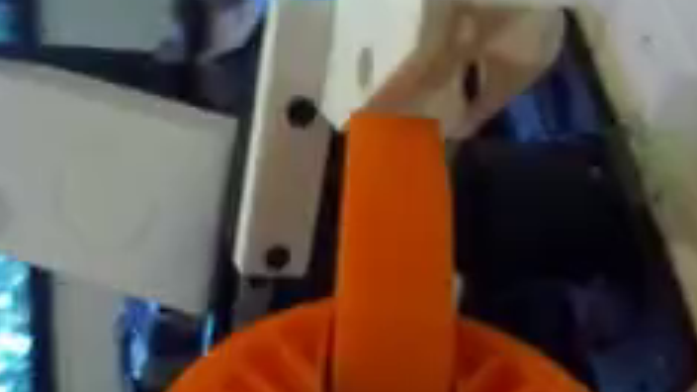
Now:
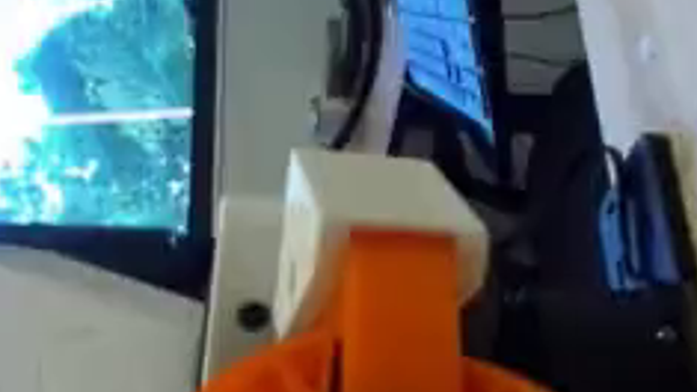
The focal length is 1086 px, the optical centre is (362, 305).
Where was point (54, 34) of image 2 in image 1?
out of view
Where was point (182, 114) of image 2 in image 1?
hidden
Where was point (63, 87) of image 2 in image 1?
out of view
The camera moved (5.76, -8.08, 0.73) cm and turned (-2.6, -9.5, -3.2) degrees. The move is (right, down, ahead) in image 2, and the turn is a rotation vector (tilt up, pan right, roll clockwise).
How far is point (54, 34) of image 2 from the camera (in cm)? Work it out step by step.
In image 1: out of view, so can't triangulate
Depth ≈ 312.2 cm
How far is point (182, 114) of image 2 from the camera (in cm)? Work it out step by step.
In image 1: hidden, so can't triangulate
Depth ≈ 308.6 cm
